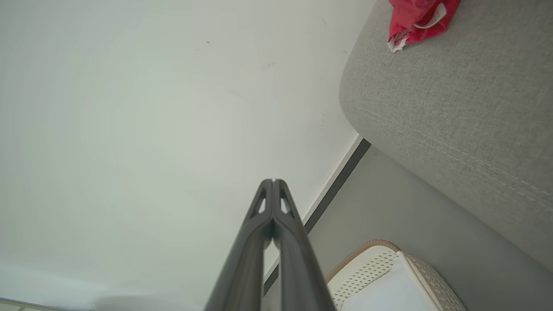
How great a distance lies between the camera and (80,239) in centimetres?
75.1

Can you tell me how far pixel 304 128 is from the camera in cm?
68.6

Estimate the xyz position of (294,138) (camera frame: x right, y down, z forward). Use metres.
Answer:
(0.066, -0.107, 0.699)

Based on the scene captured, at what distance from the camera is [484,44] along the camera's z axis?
15.5cm

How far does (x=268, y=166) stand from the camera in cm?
73.4

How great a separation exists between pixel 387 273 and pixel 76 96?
0.918 metres

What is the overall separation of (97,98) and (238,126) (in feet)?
1.251

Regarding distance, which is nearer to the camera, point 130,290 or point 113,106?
point 113,106

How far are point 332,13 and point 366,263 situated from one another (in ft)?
2.097

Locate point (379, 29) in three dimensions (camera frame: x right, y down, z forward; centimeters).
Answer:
(14.9, -20.2, 29.2)

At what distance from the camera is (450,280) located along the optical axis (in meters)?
0.408

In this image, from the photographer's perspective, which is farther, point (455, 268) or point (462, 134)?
point (455, 268)

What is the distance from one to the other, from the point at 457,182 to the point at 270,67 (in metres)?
0.528

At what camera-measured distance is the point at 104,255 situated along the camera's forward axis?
803 mm

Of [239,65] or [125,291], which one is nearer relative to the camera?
[239,65]

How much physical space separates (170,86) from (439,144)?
0.613 m

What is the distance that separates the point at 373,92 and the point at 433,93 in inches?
3.85

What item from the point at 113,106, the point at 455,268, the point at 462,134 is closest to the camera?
the point at 462,134

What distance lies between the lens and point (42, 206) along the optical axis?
667 millimetres

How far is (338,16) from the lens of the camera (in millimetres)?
550

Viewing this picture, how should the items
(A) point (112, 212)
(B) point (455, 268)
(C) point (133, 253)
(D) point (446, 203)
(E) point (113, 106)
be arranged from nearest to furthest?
1. (B) point (455, 268)
2. (D) point (446, 203)
3. (E) point (113, 106)
4. (A) point (112, 212)
5. (C) point (133, 253)

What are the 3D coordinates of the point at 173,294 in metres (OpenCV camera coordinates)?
(-0.482, 0.586, 0.979)

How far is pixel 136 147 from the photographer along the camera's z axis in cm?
63.3
